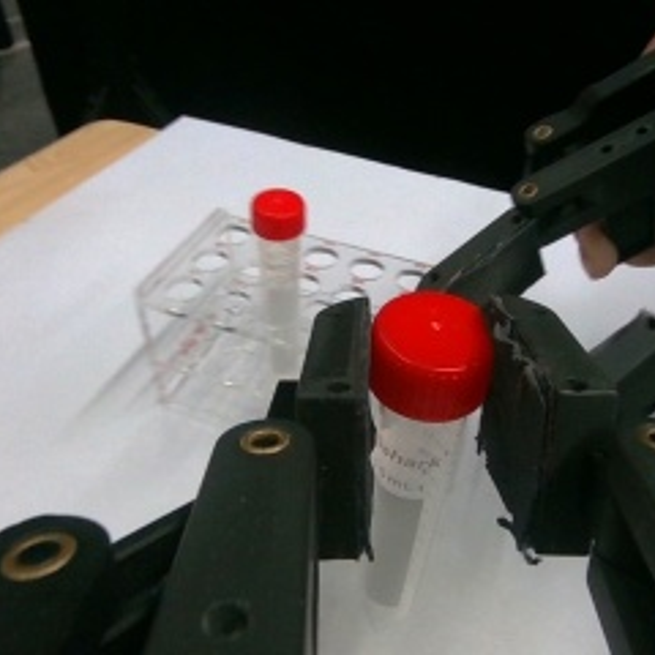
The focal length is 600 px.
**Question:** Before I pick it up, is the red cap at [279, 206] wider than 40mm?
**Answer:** no

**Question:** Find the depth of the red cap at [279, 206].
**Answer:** 222mm

